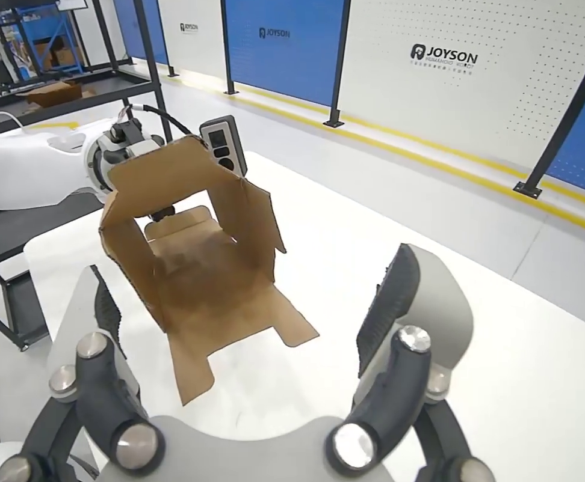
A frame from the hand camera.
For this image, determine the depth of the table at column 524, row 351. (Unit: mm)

approximately 407 millimetres

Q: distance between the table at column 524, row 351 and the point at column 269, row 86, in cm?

approximately 296.8 centimetres

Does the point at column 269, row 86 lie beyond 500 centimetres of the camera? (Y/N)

N

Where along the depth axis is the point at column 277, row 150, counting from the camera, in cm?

approximately 227.4 centimetres

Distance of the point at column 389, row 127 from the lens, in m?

approximately 2.328 metres

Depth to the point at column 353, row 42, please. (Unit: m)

approximately 2.125 metres

